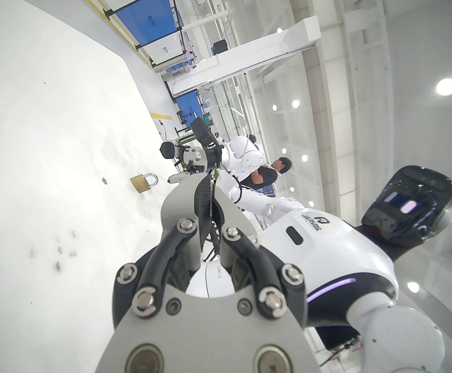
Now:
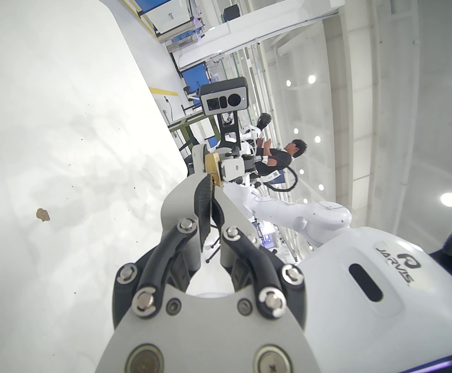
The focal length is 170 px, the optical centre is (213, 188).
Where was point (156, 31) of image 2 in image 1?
[152, 62]
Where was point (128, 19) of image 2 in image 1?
[126, 52]
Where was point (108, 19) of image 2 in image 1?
[123, 67]
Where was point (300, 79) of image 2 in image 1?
[285, 104]
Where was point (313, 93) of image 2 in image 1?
[297, 116]
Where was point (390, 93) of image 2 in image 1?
[365, 113]
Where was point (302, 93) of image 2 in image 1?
[288, 117]
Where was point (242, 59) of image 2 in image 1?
[231, 86]
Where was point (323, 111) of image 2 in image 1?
[307, 132]
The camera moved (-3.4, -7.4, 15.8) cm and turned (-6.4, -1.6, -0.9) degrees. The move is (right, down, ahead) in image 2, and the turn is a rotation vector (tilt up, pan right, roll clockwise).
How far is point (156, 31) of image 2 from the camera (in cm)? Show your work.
In image 1: (152, 62)
Lens distortion: too large to triangulate
Depth: about 392.1 cm
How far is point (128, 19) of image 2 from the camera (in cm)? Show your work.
In image 1: (126, 52)
Lens distortion: too large to triangulate
Depth: about 251.2 cm
